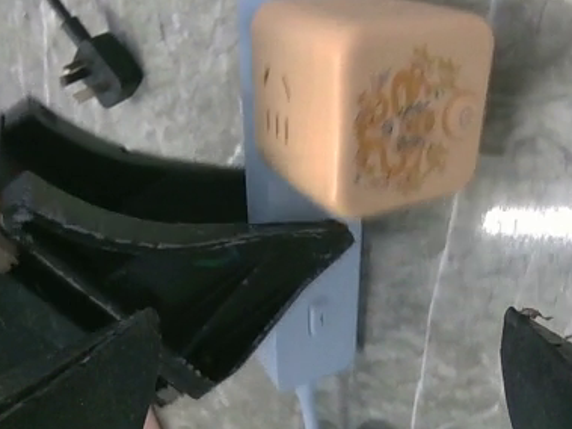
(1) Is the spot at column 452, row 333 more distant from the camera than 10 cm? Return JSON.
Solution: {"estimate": true}
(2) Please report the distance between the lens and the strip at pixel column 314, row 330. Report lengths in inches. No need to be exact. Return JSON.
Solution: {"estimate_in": 10}
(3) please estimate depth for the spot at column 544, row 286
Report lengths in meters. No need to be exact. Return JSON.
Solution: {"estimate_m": 0.20}
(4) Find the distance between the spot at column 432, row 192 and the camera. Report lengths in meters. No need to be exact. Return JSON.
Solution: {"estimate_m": 0.18}
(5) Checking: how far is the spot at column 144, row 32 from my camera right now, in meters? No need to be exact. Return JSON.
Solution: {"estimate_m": 0.35}
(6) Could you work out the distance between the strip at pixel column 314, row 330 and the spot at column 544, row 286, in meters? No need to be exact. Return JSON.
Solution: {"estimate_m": 0.10}
